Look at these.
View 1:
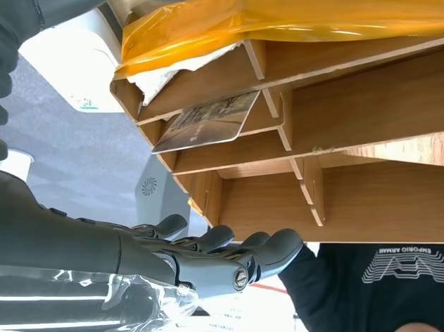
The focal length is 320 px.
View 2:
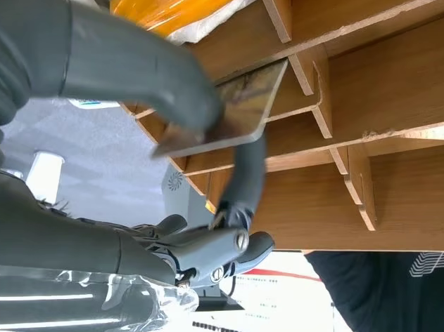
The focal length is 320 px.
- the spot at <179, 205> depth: 1.353 m
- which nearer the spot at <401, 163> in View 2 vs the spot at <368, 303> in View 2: the spot at <401, 163> in View 2
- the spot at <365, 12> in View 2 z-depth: 0.108 m
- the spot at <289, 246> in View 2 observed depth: 0.230 m
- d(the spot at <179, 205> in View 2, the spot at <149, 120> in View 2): 1.186 m
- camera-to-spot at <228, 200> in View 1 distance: 0.308 m
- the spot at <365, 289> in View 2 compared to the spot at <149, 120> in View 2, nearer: the spot at <149, 120> in View 2
